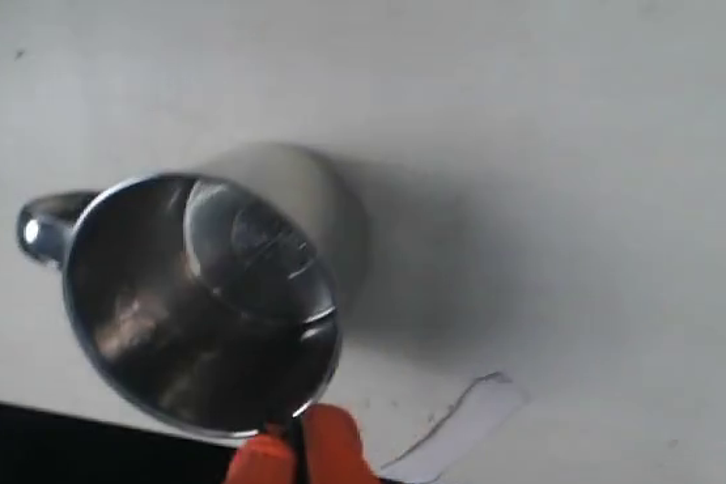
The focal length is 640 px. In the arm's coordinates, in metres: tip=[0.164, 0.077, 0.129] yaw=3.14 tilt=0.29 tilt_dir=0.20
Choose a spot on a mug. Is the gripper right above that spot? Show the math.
Mug: pixel (204, 308)
Going straight down, the gripper lands at: (400, 237)
Error right in the picture ~ -0.071 m
Error up in the picture ~ -0.031 m
Picture right, in the arm's axes = (cos(yaw), sin(yaw)) = (cos(3.14), sin(3.14)) = (-1.000, 0.002)
Picture up, in the arm's axes = (-sin(yaw), cos(yaw)) = (-0.002, -1.000)
Move = error right * picture right + error up * picture up = -0.071 * (-1.000, 0.002) + (-0.031) * (-0.002, -1.000) = (0.071, 0.031) m
Target = tip + move = (0.164, 0.077) + (0.071, 0.031) = (0.235, 0.108) m
Distance to move = sqrt(0.071**2 + 0.031**2) = 0.077 m
Lined up (within 0.02 m)? 0.077 >= 0.02, so no
